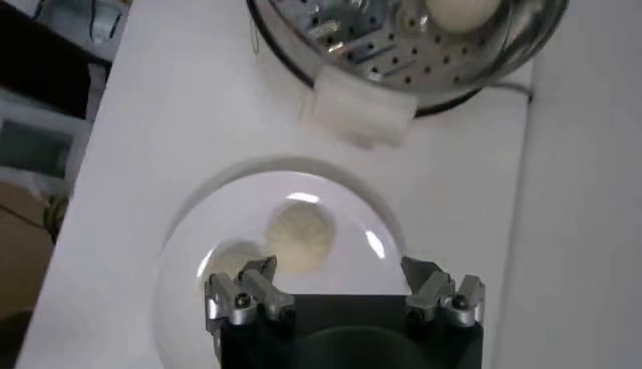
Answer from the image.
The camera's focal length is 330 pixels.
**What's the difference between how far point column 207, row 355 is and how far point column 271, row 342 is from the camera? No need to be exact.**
approx. 10 inches

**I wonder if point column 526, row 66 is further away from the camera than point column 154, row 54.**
yes

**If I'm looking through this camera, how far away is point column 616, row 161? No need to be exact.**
approx. 17 inches

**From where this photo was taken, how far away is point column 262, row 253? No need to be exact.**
approx. 15 inches

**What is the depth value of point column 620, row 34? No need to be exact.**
approx. 19 inches

